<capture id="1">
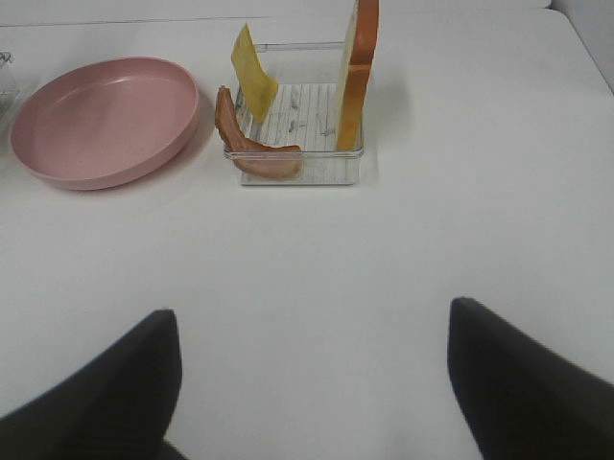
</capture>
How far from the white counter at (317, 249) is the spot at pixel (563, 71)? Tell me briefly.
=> Approximately 0.383 m.
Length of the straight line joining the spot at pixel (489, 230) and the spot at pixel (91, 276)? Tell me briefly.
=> Looks like 0.353 m.
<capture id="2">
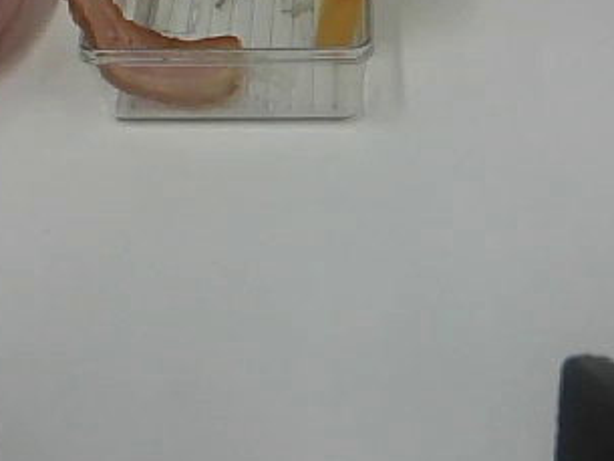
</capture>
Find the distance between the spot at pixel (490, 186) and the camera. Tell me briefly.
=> Around 0.448 m.
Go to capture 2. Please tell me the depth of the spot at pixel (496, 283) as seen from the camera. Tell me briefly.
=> That's 0.417 m.
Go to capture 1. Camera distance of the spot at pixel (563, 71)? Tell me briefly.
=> The depth is 0.570 m.
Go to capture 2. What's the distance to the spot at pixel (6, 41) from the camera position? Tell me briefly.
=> Around 0.508 m.
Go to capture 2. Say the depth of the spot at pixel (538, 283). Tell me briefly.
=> The depth is 0.417 m.
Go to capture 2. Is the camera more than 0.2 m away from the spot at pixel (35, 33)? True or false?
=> True.
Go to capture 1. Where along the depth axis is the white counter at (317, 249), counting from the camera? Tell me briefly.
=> Estimated at 0.425 m.
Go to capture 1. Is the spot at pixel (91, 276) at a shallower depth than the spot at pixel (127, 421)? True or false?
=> False.
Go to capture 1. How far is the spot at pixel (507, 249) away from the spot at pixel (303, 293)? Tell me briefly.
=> About 0.179 m apart.
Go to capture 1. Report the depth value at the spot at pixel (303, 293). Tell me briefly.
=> I'd say 0.398 m.
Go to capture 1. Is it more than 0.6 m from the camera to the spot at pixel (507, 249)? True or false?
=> False.
